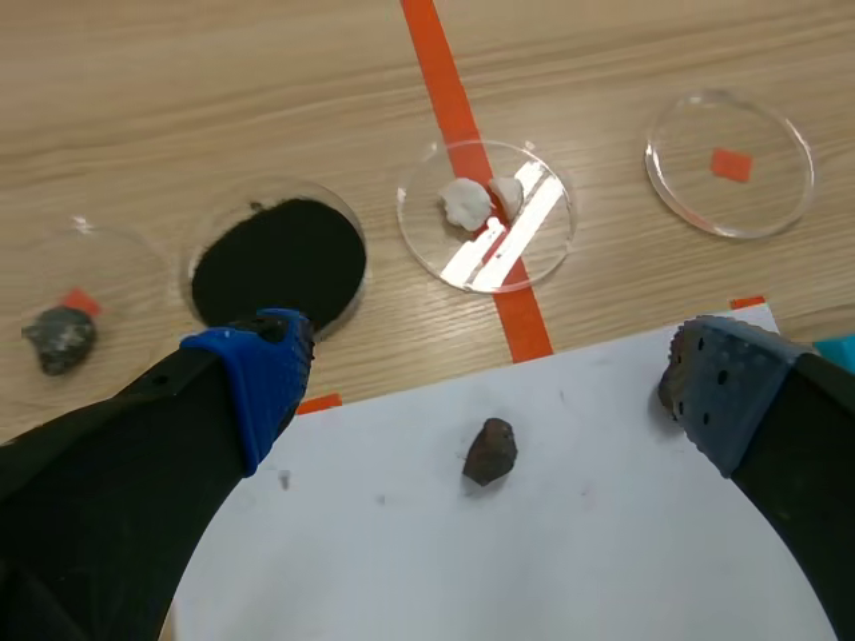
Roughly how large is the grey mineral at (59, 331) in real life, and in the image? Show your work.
Actual size: about 2.6 cm
Edges: (47, 309), (78, 364)
Size in the image = sqrt((78 - 47)^2 + (364 - 309)^2) = 63 px
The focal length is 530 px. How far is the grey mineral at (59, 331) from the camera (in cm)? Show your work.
Depth = focal length * actual size / size in the image = 530 * 2.6 / 63 = 21.9 cm
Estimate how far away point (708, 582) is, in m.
0.213
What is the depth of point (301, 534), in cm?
21.3
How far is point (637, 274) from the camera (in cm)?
25.1
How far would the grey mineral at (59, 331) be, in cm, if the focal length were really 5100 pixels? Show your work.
Depth = focal length * actual size / size in the image = 5100 * 2.6 / 63 = 210.5 cm
